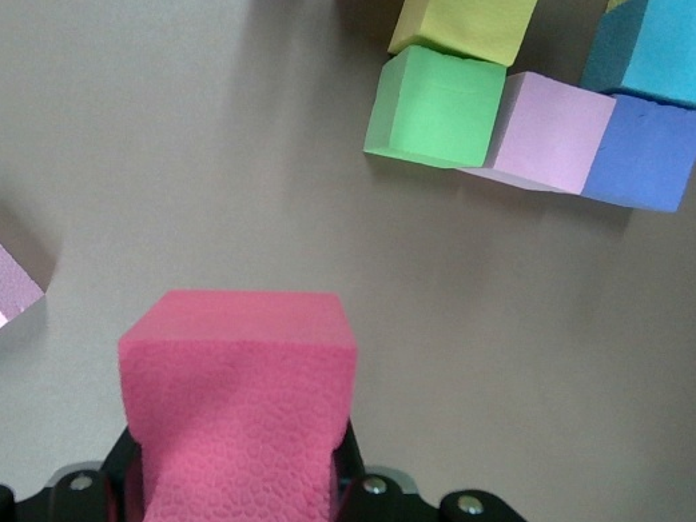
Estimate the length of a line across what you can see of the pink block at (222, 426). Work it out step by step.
True span ≈ 5.5 cm
Opposite edges: (128, 424), (343, 429)
Span in pixels = sqrt((343 - 128)^2 + (429 - 424)^2) = 215 px
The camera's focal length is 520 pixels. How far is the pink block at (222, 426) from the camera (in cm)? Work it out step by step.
Depth = focal length * true span / span in pixels = 520 * 5.5 / 215 = 13.3 cm
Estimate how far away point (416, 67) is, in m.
0.30
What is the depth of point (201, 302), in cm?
17.0
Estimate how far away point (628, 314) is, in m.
0.40
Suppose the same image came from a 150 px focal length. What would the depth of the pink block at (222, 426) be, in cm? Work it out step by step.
Depth = focal length * true span / span in pixels = 150 * 5.5 / 215 = 3.8 cm
